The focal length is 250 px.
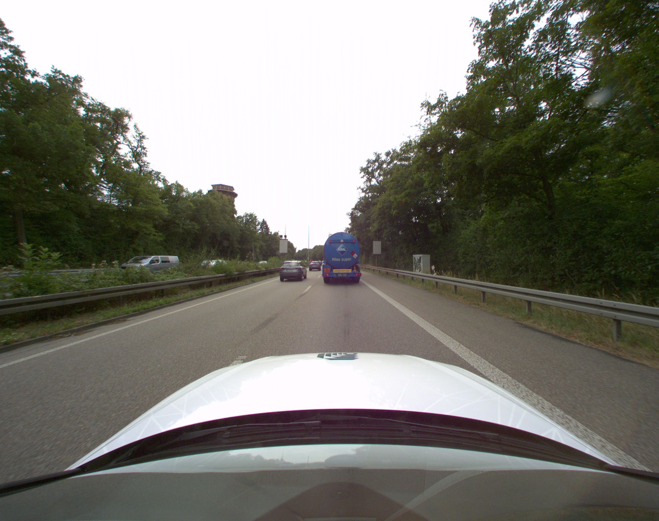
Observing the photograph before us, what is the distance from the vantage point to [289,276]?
17904mm

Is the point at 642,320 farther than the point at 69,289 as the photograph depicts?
No

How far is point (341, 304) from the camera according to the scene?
27.0 feet

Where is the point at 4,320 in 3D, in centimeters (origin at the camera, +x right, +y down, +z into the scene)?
(-720, 131, 538)

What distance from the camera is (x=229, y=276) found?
1532cm

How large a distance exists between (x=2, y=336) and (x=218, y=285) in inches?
384

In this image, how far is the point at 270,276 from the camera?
2377 centimetres

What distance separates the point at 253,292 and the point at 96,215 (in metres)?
26.3

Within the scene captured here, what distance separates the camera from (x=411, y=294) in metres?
10.8

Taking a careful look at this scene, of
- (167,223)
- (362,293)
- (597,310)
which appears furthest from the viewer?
(167,223)

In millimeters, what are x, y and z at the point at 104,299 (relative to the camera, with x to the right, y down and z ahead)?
(-6833, 1190, 7342)

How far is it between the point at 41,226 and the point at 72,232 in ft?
7.27

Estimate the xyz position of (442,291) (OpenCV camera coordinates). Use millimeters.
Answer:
(4890, 1434, 11096)

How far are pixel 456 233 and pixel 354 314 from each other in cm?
1396

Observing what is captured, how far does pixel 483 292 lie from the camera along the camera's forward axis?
334 inches

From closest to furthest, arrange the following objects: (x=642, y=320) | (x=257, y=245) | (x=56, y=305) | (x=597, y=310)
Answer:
1. (x=642, y=320)
2. (x=597, y=310)
3. (x=56, y=305)
4. (x=257, y=245)

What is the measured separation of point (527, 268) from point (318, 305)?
31.1 ft

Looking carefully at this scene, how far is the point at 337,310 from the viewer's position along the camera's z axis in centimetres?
730

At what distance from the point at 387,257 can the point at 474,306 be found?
31835mm

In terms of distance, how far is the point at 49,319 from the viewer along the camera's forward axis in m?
5.98

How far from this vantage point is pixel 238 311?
7439 millimetres

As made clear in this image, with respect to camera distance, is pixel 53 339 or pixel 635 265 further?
pixel 635 265

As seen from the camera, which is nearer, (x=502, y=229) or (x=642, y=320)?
(x=642, y=320)
